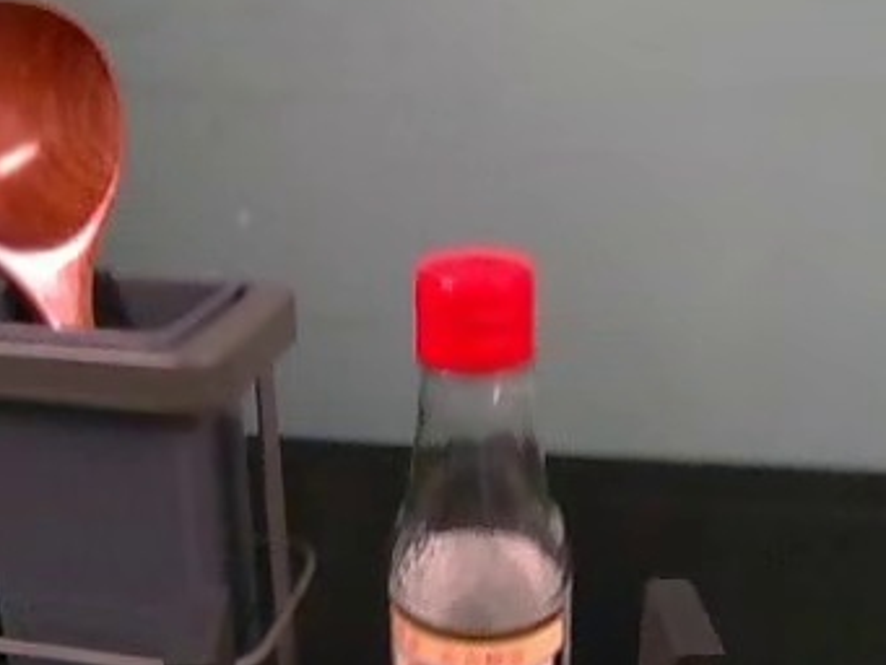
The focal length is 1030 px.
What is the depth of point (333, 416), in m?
0.883
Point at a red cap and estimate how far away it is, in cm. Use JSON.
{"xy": [476, 292], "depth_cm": 23.2}
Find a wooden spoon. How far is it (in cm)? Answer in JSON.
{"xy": [9, 97], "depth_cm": 27.9}
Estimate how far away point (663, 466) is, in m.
0.506
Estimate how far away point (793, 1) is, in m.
0.713
